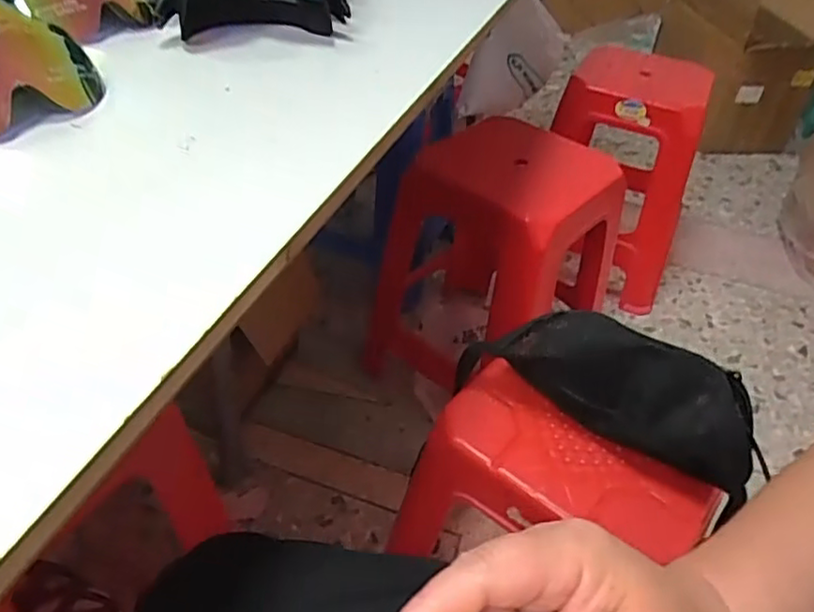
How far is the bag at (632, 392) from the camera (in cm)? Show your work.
Opposite edges: (459, 359), (771, 476)
Actual size: about 32.6 cm
Apparent size = sqrt((771 - 459)^2 + (476 - 359)^2) = 333 px
Focal length: about 660 px
Distance = focal length * actual size / apparent size = 660 * 32.6 / 333 = 64.6 cm
